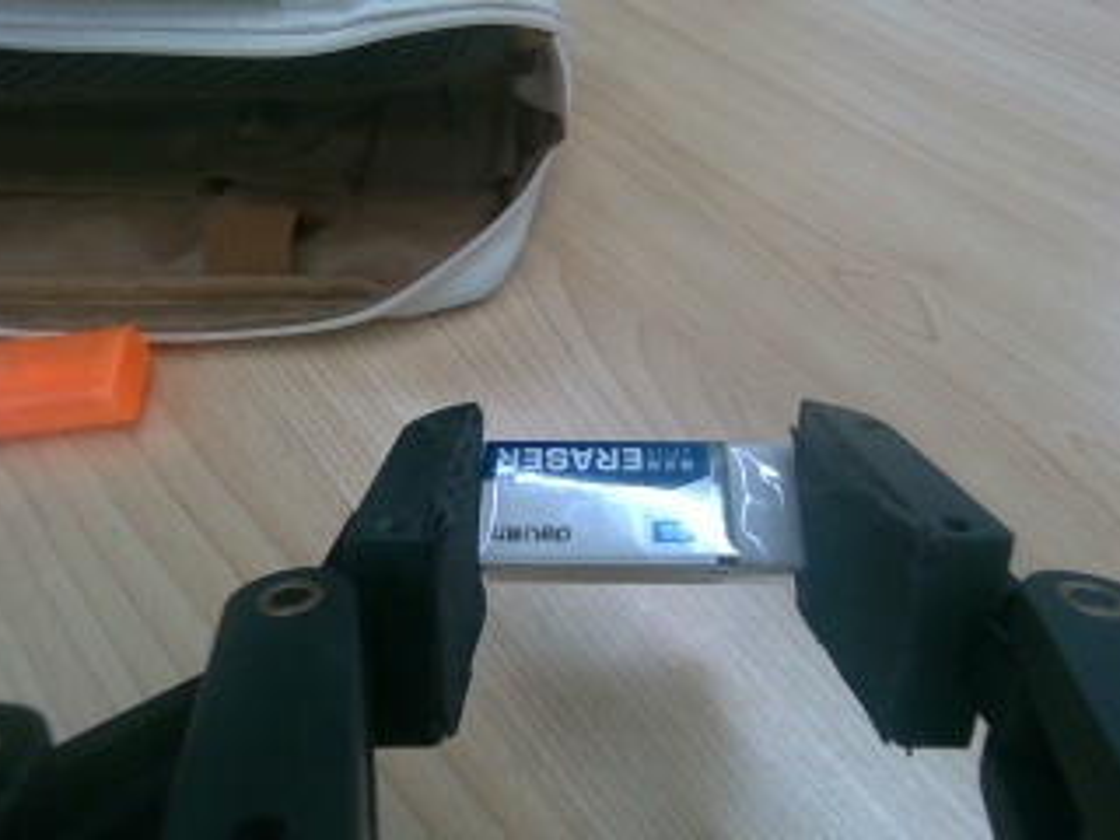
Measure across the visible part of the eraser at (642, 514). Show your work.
Real span: about 1.6 cm
Opposite edges: (642, 442), (642, 582)
Span in pixels = 582 - 442 = 140 px
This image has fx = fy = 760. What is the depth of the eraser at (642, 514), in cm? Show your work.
Distance from the camera = focal length * real span / span in pixels = 760 * 1.6 / 140 = 8.7 cm
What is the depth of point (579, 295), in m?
0.20
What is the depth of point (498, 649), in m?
0.16
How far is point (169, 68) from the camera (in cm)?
17.1
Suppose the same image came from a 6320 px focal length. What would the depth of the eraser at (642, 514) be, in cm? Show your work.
Distance from the camera = focal length * real span / span in pixels = 6320 * 1.6 / 140 = 72.2 cm
